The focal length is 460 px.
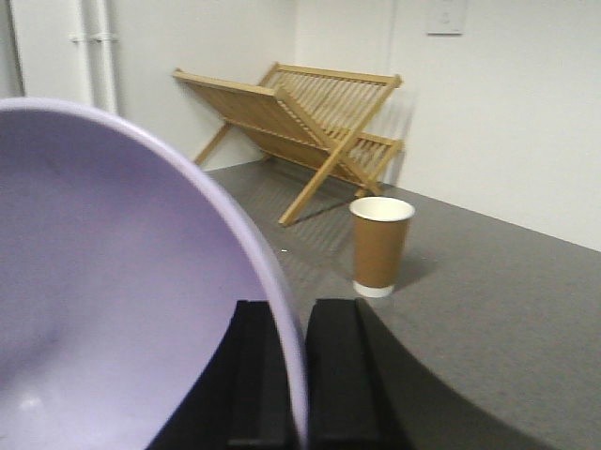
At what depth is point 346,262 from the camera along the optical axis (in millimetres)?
792

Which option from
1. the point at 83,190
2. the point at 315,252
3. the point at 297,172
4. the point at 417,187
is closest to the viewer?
the point at 83,190

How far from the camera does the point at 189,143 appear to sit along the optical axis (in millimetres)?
1231

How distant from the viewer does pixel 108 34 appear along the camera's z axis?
3.293 ft

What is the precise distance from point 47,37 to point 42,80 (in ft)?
0.279

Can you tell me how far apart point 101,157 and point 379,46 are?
3.631ft

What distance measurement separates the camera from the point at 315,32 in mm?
1290

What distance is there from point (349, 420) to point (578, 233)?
93.7cm

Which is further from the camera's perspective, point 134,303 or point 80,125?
point 134,303

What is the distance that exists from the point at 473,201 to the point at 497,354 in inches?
19.94

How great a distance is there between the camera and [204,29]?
1.158 meters

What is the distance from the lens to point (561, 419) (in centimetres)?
47.9

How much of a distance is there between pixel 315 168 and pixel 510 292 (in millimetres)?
574

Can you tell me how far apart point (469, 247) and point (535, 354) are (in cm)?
29.9

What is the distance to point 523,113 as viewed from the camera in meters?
0.899

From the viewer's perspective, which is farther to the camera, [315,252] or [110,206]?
[315,252]

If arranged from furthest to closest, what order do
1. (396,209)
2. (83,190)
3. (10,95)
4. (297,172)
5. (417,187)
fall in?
(297,172) > (417,187) > (10,95) > (396,209) > (83,190)

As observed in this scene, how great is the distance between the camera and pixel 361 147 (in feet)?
3.867

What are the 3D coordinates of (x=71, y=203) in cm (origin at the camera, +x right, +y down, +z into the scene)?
(-6.8, -0.2, 14.0)

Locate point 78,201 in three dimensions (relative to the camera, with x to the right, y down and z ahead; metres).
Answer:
(-0.066, -0.003, 0.139)

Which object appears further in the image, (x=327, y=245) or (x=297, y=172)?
(x=297, y=172)

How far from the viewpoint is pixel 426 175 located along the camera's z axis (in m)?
1.099

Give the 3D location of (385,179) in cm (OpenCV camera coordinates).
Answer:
(21.8, -8.2, 119.9)
